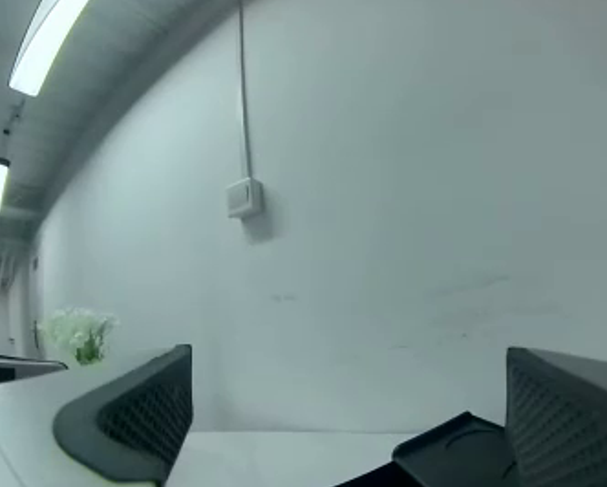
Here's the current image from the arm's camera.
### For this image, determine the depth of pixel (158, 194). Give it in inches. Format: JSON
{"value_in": 42}

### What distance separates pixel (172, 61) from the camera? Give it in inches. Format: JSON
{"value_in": 48}

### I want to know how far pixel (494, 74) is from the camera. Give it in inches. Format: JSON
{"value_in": 17}

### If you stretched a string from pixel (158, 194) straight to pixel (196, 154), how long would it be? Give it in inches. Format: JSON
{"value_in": 11}

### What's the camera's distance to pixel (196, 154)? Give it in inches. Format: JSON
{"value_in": 37}

